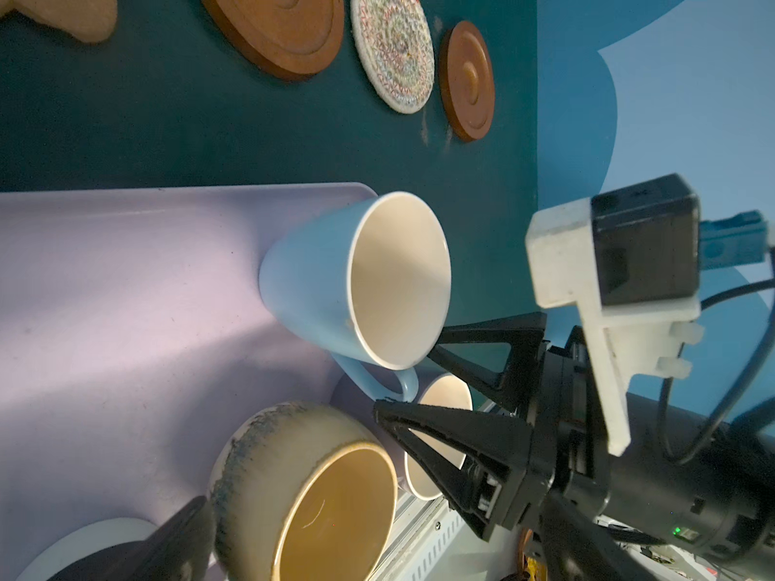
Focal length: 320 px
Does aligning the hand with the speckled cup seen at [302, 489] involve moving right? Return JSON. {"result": false}
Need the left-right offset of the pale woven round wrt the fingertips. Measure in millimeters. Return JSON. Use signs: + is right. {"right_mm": 16}
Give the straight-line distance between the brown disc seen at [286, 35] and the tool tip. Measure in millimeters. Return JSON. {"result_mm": 253}
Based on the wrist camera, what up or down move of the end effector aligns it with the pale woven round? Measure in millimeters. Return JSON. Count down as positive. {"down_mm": -173}
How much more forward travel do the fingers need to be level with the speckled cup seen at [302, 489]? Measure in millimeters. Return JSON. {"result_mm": 43}
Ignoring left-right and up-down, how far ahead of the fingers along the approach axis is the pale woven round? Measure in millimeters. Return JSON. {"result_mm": 285}
